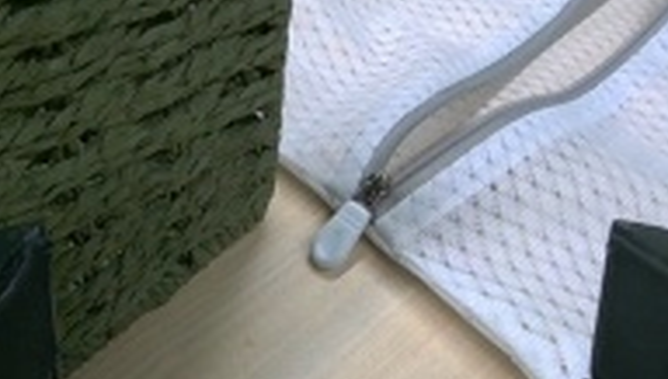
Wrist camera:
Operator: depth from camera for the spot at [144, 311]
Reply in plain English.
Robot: 180 millimeters.
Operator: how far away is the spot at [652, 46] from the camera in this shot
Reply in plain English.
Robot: 277 millimeters, roughly.
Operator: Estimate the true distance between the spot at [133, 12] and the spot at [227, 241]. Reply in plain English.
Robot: It comes to 89 millimeters.
